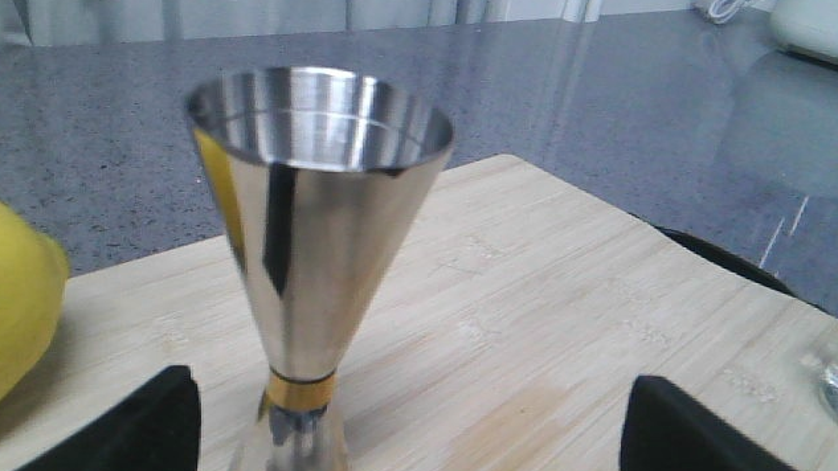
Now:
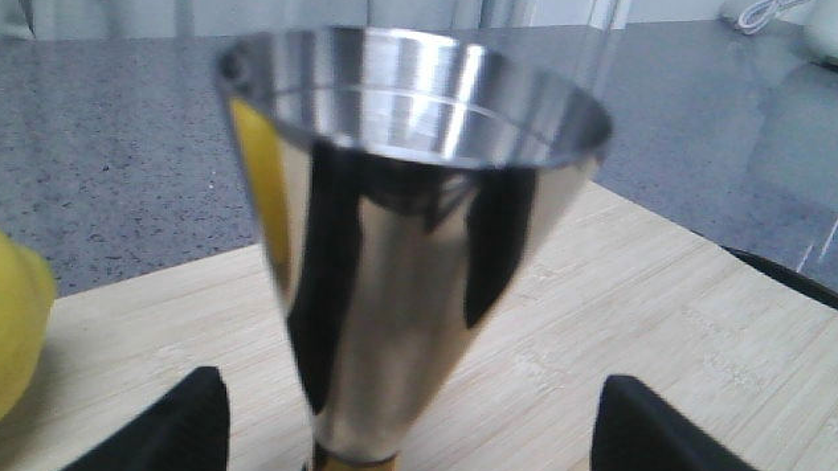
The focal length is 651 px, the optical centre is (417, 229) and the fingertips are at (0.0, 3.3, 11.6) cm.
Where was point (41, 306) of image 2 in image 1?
[59, 281]
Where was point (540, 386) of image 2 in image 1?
[478, 345]
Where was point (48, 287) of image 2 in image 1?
[62, 268]
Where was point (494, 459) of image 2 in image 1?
[434, 401]
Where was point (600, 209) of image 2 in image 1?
[548, 196]
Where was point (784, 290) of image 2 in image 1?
[704, 264]
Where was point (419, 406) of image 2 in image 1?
[343, 342]
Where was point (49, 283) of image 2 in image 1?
[63, 265]
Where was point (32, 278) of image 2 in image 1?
[51, 258]
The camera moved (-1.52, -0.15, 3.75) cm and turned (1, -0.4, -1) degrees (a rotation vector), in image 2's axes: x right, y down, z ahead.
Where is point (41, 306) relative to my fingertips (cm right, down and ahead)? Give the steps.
Same point in image 1: (59, 281)
Lens distortion: small
Corrected for the turn = (59, 281) rotated by (-1, 0.4, 1) degrees = (63, 286)
Shift in x = 63 - 41 = 22 px
Pixels from centre = 63 - 417 = -354 px
Depth = (focal length * move right - pixels from centre * move ahead) / shift = (651 * (-1.52) - (-354) * 3.75) / 22 = (-989.52 - (-1327.5)) / 22 = 337.98 / 22 = 15.4 cm
Right of the camera: about -8.7 cm
Down from the camera: about 1.8 cm
From the fingertips = (right, down, depth) - fingertips = (-8.7, 1.8, 15.4) - (0.0, 3.3, 11.6) = (-8.7, -1.5, 3.8) cm
Between the fingers? no
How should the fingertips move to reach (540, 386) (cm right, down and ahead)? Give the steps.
Same point in image 1: (478, 345)
Lens distortion: small
Corrected for the turn = (478, 345) rotated by (-1, 0.4, 1) degrees = (481, 358)
Shift in x = 481 - 540 = -59 px
Pixels from centre = 481 - 417 = 64 px
Depth = (focal length * move right - pixels from centre * move ahead) / shift = (651 * (-1.52) - 64 * 3.75) / (-59) = (-989.52 - 240) / (-59) = -1229.52 / (-59) = 20.8 cm
Right of the camera = (x - centre x) * depth / focal length = (540 - 417) * 20.8 / 651 = 3.9 cm
Down from the camera = (y - centre y) * depth / focal length = (386 - 229) * 20.8 / 651 = 5.0 cm
From the fingertips = (right, down, depth) - fingertips = (3.9, 5.0, 20.8) - (0.0, 3.3, 11.6) = (3.9, 1.7, 9.2) cm
Between the fingers? no
